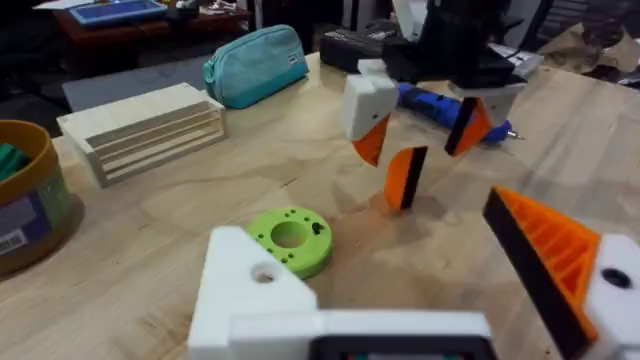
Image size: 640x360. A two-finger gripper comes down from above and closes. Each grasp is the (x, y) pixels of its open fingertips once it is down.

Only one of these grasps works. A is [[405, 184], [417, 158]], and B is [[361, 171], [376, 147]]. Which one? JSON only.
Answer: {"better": "A", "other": "misses"}

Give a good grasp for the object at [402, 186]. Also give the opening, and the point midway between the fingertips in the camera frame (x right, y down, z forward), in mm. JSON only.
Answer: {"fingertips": [[378, 154], [435, 178]], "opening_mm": 72, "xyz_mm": [101, -20, 416]}

